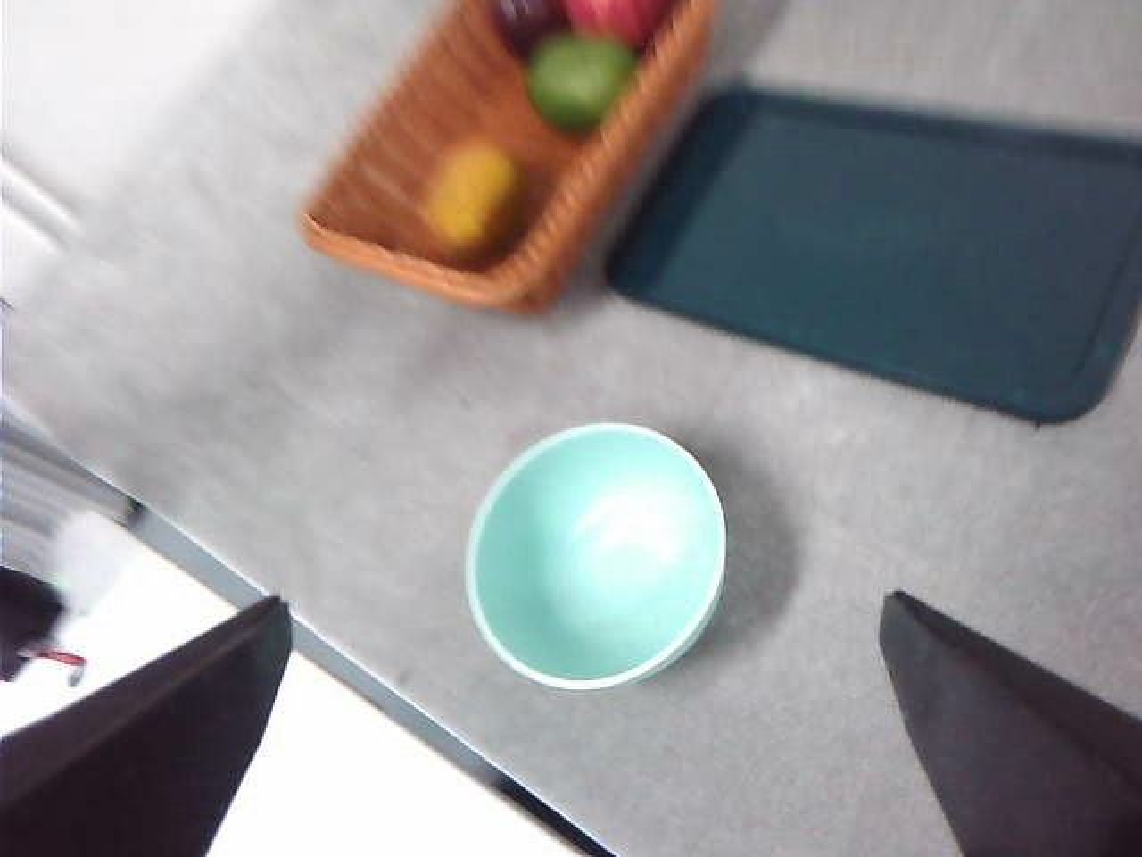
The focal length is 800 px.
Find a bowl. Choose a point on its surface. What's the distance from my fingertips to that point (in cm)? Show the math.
Where the fingertips would meet: at (591, 619), depth ≈ 12.3 cm
Bowl: at (598, 556), depth ≈ 40.5 cm
Ahead = object depth - fingertip depth = 40.5 - 12.3 = 28.2 cm
Right of the fingertips ≈ 0.6 cm
Down from the fingertips ≈ 3.6 cm
Total distance = sqrt(ahead^2 + right^2 + down^2) = sqrt(28.2^2 + 0.6^2 + 3.6^2) = 28.4 cm
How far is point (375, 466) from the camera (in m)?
0.483
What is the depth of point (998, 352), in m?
0.378
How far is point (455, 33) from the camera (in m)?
0.550
